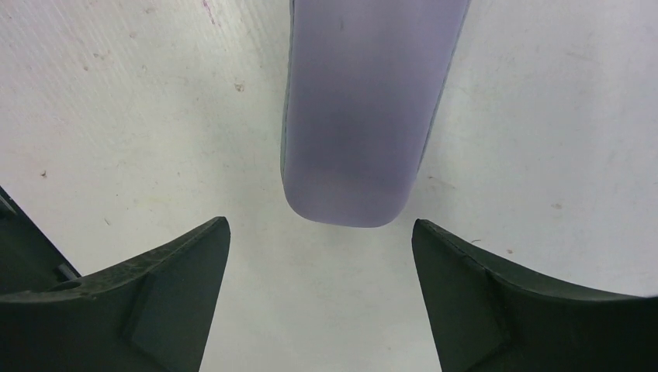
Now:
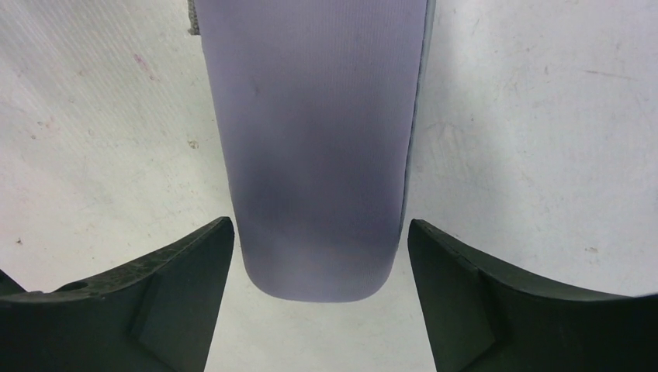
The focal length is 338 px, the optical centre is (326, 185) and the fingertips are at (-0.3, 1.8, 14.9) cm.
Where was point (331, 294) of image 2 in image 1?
[353, 220]
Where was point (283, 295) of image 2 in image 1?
[318, 216]
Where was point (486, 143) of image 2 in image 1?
[485, 106]
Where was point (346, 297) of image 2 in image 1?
[364, 224]
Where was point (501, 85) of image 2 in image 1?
[502, 59]
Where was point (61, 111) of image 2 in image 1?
[120, 45]
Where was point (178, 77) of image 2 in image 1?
[238, 25]
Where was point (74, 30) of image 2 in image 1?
out of view
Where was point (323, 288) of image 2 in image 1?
[348, 217]
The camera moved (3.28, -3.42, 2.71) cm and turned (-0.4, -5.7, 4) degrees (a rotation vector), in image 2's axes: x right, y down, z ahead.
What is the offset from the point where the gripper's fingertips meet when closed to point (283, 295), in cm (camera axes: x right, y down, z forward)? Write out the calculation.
In image 1: (318, 216)
Lens distortion: small
Without the rotation = (318, 216) rotated by (0.4, 5.7, -4) degrees = (354, 213)
Shift in y = 213 - 295 = -82 px
Pixels from centre = 213 - 185 = 28 px
Depth = (focal length * move down - pixels from centre * move ahead) / shift = (338 * (-3.42) - 28 * 2.71) / (-82) = (-1155.96 - 75.88) / (-82) = -1231.84 / (-82) = 15.0 cm
Right of the camera = (x - centre x) * depth / focal length = (283 - 326) * 15.0 / 338 = -1.9 cm
Down from the camera = (y - centre y) * depth / focal length = (295 - 185) * 15.0 / 338 = 4.9 cm
Offset = (right, down, depth) - fingertips = (-1.9, 4.9, 15.0) - (-0.3, 1.8, 14.9) = (-1.6, 3.1, 0.1) cm
Would closing now pinch that exact spot? no
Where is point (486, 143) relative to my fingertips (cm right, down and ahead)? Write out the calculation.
In image 1: (485, 106)
Lens distortion: small
Without the rotation = (485, 106) rotated by (0.4, 5.7, -4) degrees = (522, 86)
Shift in y = 86 - 143 = -57 px
Pixels from centre = 86 - 185 = -99 px
Depth = (focal length * move down - pixels from centre * move ahead) / shift = (338 * (-3.42) - (-99) * 2.71) / (-57) = (-1155.96 - (-268.29)) / (-57) = -887.67 / (-57) = 15.6 cm
Right of the camera = (x - centre x) * depth / focal length = (486 - 326) * 15.6 / 338 = 7.4 cm
Down from the camera = (y - centre y) * depth / focal length = (143 - 185) * 15.6 / 338 = -1.9 cm
Offset = (right, down, depth) - fingertips = (7.4, -1.9, 15.6) - (-0.3, 1.8, 14.9) = (7.7, -3.7, 0.7) cm
Would closing now pinch that exact spot? no
